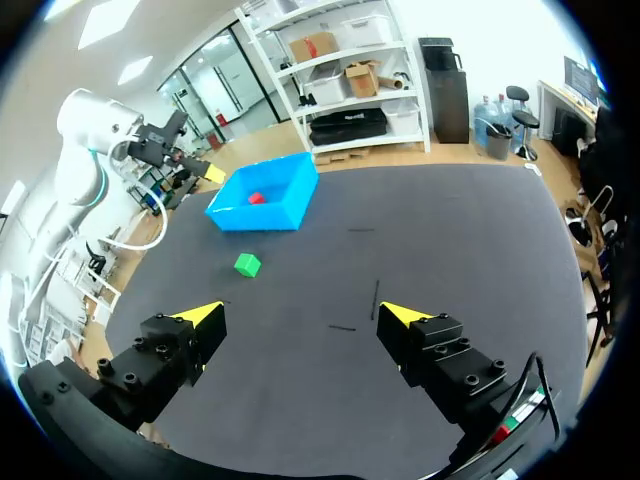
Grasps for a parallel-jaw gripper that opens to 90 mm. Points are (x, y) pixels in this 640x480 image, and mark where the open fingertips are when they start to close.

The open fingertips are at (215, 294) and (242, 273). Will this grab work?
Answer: No

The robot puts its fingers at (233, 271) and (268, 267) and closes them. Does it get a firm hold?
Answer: Yes

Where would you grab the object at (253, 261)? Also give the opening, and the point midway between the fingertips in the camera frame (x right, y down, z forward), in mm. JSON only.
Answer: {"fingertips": [[238, 279], [262, 255]], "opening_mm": 64, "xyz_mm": [-107, 62, 374]}

